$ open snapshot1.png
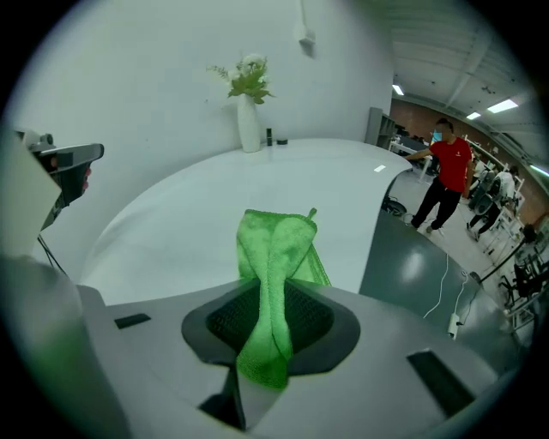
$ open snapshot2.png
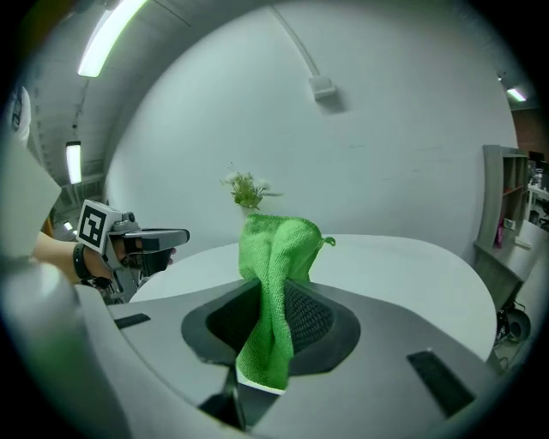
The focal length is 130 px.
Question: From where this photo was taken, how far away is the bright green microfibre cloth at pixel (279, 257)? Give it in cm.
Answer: 11.2

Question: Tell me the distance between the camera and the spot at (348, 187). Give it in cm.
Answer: 48.1

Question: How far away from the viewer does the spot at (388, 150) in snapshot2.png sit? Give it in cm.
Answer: 38.7

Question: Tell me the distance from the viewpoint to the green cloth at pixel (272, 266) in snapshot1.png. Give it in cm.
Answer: 10.8

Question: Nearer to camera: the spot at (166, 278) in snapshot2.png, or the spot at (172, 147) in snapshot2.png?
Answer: spot at (166, 278) in snapshot2.png

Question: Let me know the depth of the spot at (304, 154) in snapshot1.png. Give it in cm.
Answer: 40.1

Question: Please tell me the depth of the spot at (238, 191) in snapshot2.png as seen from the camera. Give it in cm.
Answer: 47.0

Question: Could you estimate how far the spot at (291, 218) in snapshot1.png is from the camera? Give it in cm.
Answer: 12.6

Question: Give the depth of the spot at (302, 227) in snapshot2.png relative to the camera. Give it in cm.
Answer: 12.6

